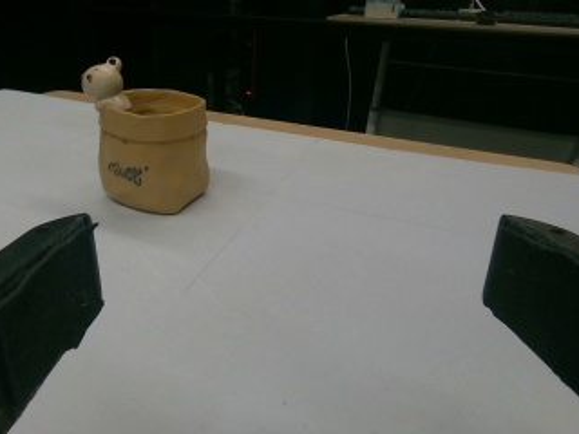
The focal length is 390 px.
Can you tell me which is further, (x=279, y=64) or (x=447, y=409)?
(x=279, y=64)

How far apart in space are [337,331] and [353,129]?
1623mm

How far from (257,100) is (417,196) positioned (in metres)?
1.773

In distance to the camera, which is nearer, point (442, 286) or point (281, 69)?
point (442, 286)

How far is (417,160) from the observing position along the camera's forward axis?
41.7cm

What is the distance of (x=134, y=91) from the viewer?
0.965ft

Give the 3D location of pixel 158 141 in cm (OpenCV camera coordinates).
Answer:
(-8.9, -5.1, 26.0)

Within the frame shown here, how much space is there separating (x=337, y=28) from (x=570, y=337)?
1123 millimetres

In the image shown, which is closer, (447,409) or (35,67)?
(447,409)

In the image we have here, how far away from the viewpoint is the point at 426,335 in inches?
8.13

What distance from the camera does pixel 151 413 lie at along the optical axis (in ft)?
0.518

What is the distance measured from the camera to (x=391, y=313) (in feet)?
0.717

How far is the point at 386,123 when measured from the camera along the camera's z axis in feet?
5.567

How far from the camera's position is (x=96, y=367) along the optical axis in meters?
0.174

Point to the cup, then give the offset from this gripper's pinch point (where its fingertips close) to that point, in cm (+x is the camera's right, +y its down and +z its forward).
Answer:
[152, 150], offset (-9.4, -5.2, 15.1)

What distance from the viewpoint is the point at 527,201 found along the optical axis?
0.344 meters

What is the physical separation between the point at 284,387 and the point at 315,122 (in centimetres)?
163.8

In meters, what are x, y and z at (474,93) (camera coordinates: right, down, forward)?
(0.712, -0.479, 1.573)
